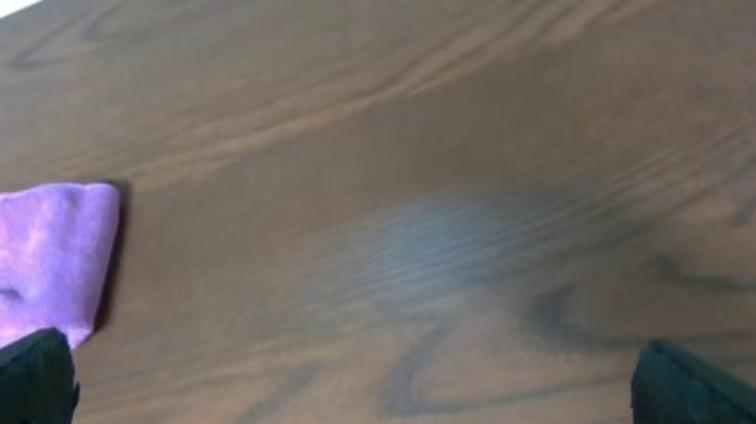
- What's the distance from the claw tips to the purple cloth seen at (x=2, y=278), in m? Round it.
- About 0.41 m from the purple cloth.
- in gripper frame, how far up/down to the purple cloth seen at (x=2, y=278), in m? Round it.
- The gripper should go 0.17 m down.
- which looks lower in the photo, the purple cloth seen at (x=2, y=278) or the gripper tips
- In the photo, the gripper tips appear lower than the purple cloth seen at (x=2, y=278).
